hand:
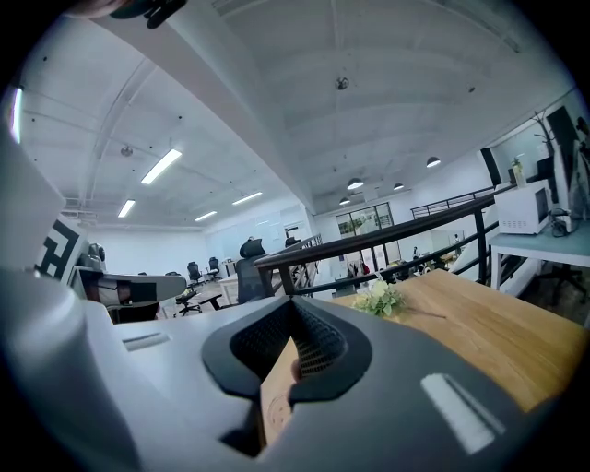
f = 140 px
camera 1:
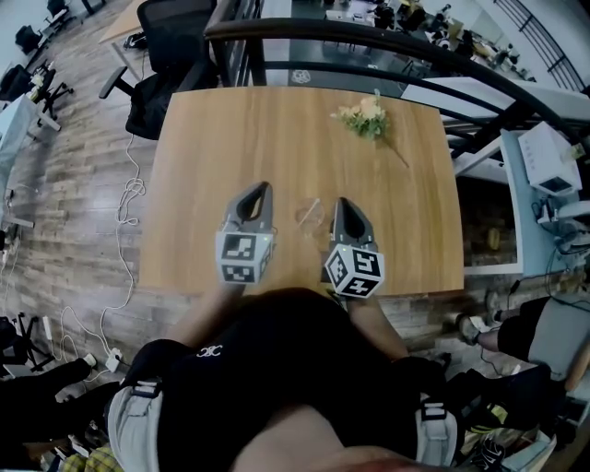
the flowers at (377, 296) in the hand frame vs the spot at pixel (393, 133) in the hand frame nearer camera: The flowers at (377, 296) in the hand frame.
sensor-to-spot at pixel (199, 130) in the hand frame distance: 2.2 m.
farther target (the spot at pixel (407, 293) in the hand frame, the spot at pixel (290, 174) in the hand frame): The spot at pixel (290, 174) in the hand frame.
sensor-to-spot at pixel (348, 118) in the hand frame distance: 2.9 m.
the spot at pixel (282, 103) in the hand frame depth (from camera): 2.2 m.
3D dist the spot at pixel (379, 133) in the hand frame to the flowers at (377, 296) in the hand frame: 5.2 m.
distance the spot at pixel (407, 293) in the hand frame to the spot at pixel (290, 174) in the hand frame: 2.4 m.
